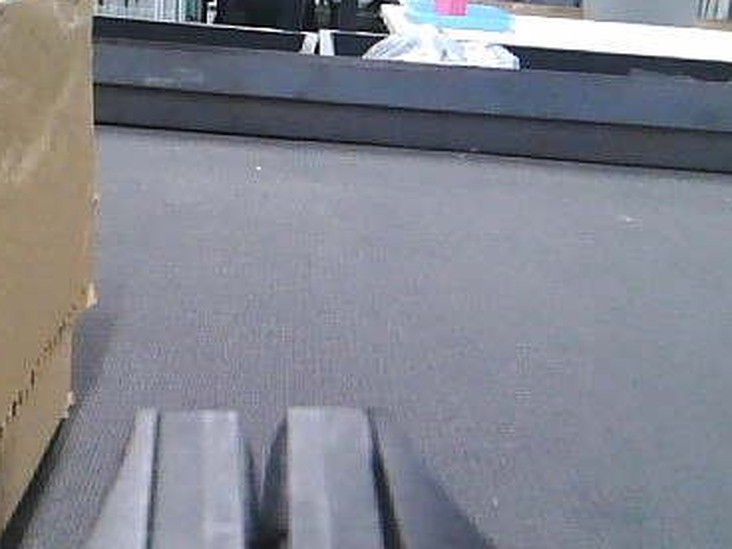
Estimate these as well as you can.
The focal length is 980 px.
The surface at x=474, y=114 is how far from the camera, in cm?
Maybe 109.5cm.
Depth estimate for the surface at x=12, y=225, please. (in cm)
30.8cm or so.
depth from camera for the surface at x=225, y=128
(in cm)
I'd say 105.1cm.
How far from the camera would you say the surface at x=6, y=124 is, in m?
About 0.293m from the camera.
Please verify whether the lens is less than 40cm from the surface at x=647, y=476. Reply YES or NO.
NO
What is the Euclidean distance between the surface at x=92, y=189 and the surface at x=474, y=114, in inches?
I get 27.7in.
